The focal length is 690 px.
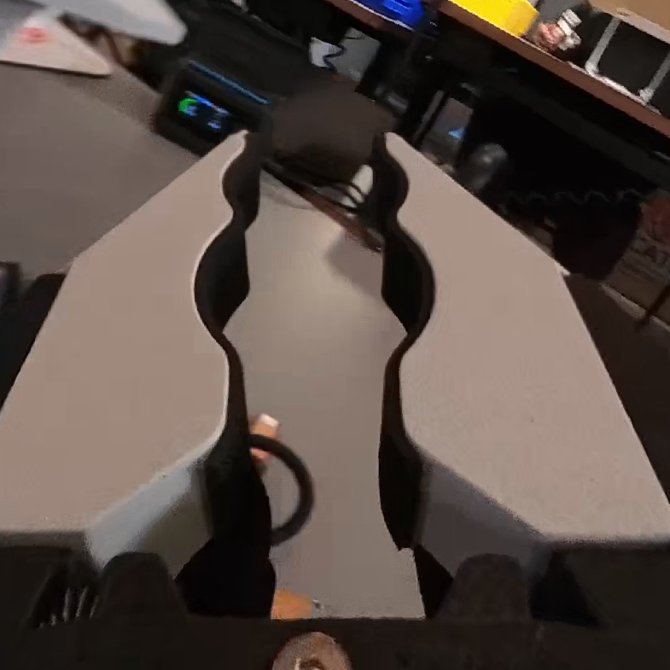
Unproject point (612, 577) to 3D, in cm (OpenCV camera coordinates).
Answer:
(2.4, 2.0, 6.6)

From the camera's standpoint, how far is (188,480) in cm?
7.3

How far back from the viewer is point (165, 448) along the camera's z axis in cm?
7.4

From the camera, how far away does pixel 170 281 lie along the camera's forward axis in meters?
0.093

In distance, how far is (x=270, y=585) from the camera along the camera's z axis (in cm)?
20.7

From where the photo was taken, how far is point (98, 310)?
8.9 centimetres

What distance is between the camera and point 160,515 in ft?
0.235

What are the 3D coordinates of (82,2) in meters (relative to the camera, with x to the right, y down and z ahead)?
(-0.068, -0.089, 0.167)

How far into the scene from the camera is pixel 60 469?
0.239ft

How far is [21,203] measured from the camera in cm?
29.0

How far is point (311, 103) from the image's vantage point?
55.1cm
